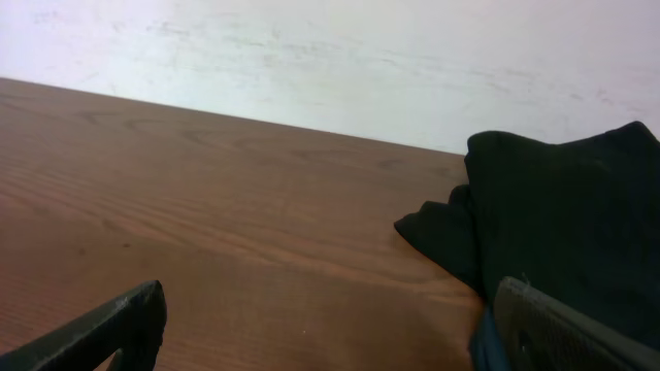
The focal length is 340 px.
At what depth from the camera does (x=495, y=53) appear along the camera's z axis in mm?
520

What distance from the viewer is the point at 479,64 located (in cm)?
53.3

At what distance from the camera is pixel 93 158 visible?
1.554ft

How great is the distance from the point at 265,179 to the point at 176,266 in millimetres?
183

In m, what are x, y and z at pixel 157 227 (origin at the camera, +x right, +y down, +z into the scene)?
(-0.187, 0.048, 0.367)

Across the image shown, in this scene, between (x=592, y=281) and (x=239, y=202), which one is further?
(x=239, y=202)

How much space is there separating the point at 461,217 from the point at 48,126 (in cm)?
64.7

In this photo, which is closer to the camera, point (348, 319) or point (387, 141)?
point (348, 319)

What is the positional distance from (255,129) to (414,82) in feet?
0.959

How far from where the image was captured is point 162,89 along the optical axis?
2.171 feet

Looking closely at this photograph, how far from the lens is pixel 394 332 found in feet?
0.933

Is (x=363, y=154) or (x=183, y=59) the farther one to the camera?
(x=183, y=59)

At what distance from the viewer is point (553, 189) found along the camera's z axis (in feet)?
1.302

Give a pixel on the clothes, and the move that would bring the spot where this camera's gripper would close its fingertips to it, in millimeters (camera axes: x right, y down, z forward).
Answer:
[578, 223], offset (269, 7, 260)

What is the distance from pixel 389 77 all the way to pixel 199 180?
35.0 centimetres

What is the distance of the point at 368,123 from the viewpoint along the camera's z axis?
617mm

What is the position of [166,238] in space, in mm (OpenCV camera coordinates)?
(-170, 58, 354)

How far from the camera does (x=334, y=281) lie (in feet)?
1.071
